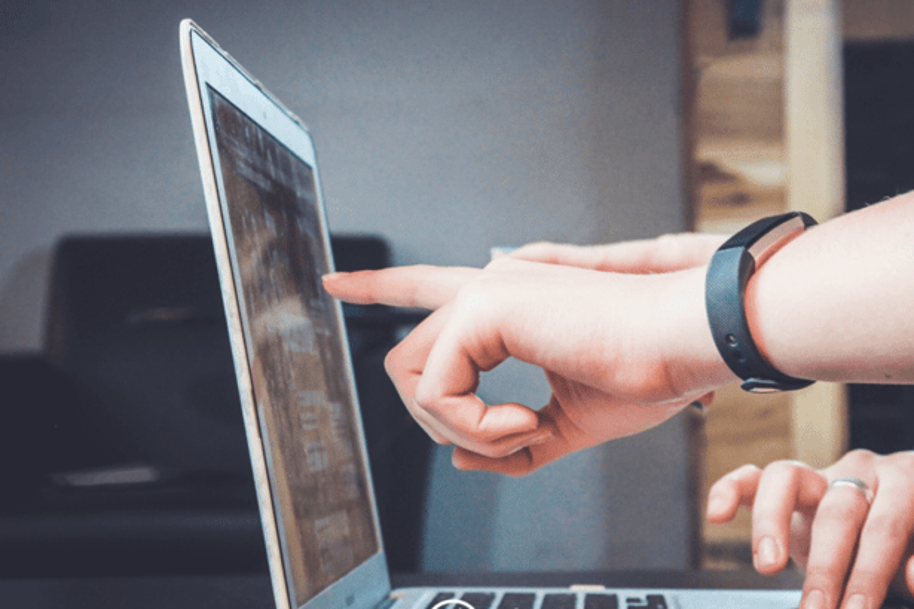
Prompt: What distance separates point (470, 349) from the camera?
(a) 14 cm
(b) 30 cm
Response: b

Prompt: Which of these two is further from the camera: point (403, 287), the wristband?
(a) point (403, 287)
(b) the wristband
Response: a

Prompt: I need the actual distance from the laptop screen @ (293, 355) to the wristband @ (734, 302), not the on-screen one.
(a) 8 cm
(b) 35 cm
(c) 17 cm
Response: c

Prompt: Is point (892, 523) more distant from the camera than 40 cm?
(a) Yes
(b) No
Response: b

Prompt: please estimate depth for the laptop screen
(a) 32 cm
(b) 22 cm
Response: a

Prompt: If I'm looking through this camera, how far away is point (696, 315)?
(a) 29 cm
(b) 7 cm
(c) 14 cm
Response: a

